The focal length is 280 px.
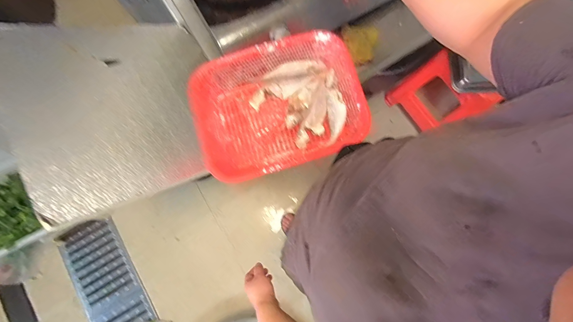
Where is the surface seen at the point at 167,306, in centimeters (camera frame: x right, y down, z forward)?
(-58.1, 71.3, 135.9)

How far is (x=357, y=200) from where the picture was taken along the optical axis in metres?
0.360

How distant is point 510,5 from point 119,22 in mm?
2201

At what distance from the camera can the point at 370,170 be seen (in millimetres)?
378

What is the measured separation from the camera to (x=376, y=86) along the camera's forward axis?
1.363 m

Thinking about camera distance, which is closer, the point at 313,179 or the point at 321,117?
the point at 321,117

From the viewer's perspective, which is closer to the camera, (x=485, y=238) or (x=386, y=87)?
(x=485, y=238)

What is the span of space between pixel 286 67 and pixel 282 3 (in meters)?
0.150

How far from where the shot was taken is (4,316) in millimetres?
1366

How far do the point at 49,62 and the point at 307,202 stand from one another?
0.784 meters

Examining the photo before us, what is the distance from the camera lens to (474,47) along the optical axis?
38.0cm

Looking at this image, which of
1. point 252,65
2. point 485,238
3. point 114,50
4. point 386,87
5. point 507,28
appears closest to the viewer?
point 485,238

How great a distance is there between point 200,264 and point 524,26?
147.1cm

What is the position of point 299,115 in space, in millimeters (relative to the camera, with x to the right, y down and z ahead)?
(34, -118, 722)

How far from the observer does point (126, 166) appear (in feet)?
2.285

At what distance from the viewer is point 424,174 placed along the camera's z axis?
0.307m

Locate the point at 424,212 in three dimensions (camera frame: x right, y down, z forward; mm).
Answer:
(140, 52, 281)

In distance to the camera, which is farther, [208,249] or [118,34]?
[208,249]

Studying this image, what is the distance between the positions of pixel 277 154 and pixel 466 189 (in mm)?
513

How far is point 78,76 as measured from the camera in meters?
0.760

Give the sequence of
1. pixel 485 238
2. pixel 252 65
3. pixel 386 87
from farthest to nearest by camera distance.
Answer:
pixel 386 87 → pixel 252 65 → pixel 485 238

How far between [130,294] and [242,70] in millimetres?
1292

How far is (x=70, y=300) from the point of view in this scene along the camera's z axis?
1397 mm
